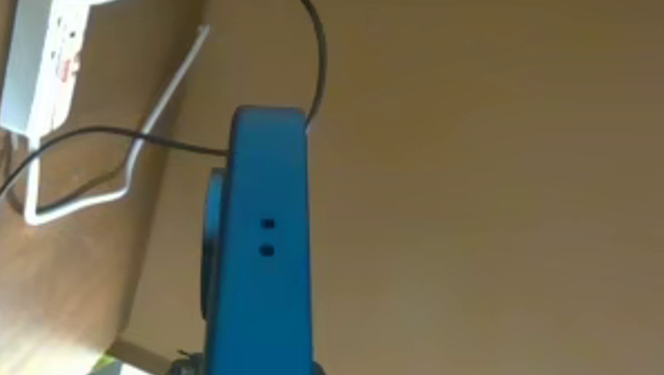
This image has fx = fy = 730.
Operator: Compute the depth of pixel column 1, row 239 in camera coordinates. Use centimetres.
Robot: 52.6
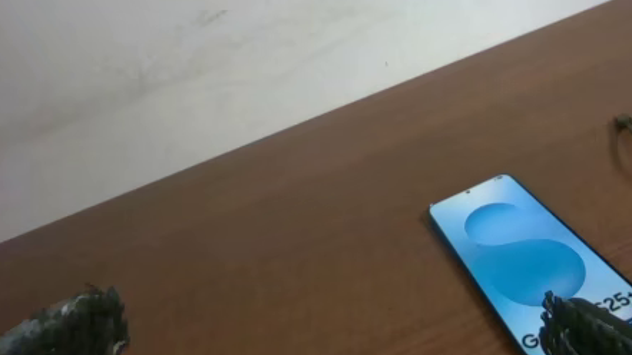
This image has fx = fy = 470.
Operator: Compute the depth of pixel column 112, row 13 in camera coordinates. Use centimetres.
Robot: 54.9
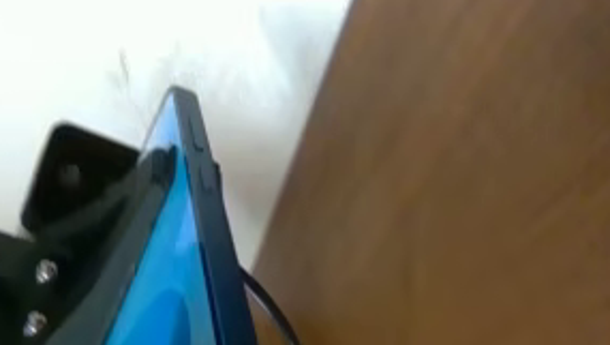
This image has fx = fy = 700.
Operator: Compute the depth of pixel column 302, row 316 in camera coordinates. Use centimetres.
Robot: 72.5
